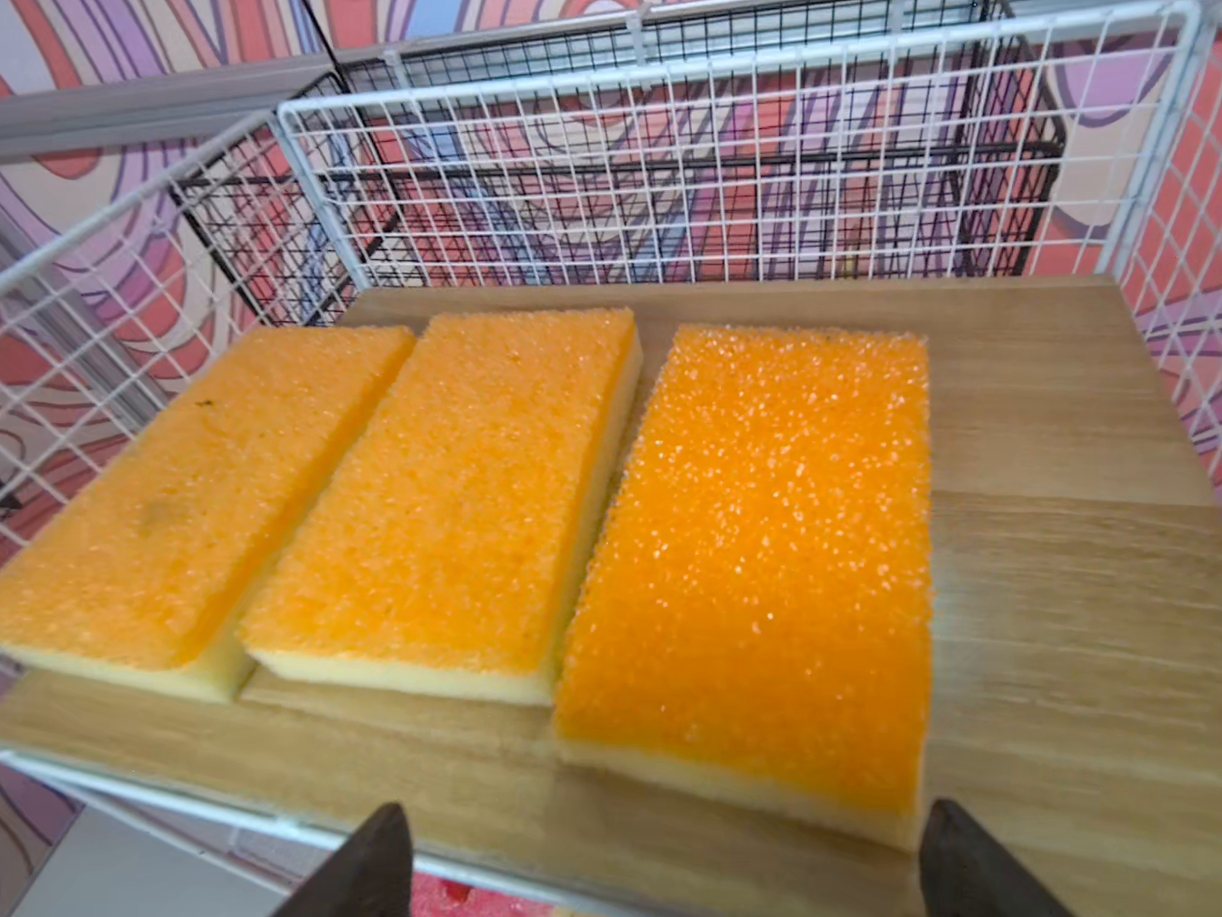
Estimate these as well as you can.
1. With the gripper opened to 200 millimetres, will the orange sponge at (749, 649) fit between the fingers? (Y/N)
Y
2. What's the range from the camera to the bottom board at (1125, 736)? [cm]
Somewhere near 11.2 centimetres.
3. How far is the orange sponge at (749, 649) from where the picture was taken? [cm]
11.1 centimetres or so.
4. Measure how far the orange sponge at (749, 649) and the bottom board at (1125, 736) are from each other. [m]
Around 0.071 metres.
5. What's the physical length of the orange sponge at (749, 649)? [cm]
I make the orange sponge at (749, 649) about 11.1 centimetres.
